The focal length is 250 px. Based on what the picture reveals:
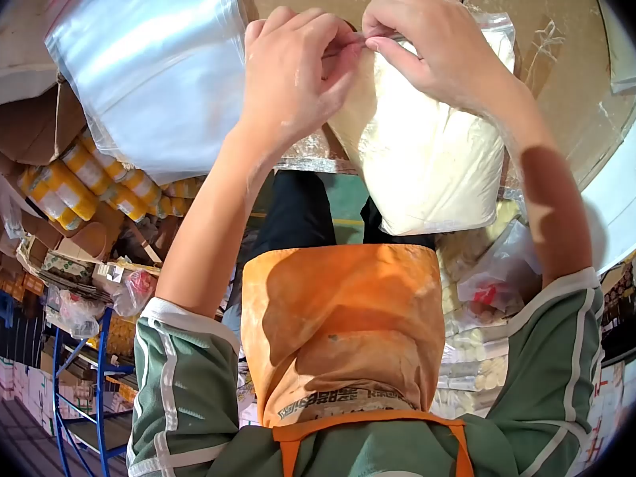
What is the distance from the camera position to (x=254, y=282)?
1.416 feet

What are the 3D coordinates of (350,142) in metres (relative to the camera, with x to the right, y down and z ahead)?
(0.036, -0.101, 0.242)

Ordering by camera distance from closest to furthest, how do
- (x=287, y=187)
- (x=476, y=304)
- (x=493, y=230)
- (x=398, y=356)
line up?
(x=398, y=356), (x=287, y=187), (x=493, y=230), (x=476, y=304)

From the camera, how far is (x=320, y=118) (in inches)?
6.76

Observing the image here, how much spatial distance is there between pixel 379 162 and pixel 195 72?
22.0 cm

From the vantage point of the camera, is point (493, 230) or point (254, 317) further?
point (493, 230)

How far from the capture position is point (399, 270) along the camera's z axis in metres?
0.410

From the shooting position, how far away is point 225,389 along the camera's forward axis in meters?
0.210

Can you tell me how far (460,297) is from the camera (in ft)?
2.981

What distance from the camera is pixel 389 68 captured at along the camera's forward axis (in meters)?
0.168

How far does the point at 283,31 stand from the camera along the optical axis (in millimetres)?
127

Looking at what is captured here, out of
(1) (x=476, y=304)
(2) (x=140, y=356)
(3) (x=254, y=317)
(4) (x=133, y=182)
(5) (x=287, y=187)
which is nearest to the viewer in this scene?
(2) (x=140, y=356)

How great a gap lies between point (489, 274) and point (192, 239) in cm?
81.4

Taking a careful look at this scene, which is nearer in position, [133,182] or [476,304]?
[133,182]

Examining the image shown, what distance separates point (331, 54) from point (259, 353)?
0.442m

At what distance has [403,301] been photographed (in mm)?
398

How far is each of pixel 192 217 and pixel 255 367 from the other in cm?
31.9

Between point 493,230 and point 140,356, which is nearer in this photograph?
point 140,356

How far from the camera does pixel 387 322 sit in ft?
1.261

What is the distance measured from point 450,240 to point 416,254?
0.924 m

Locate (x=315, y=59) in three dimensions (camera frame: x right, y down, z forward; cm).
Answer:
(0.0, -12.3, 13.5)

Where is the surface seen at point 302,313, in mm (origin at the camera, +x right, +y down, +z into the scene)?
(-25, 121, 383)

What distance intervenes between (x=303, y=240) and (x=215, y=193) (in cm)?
26.1
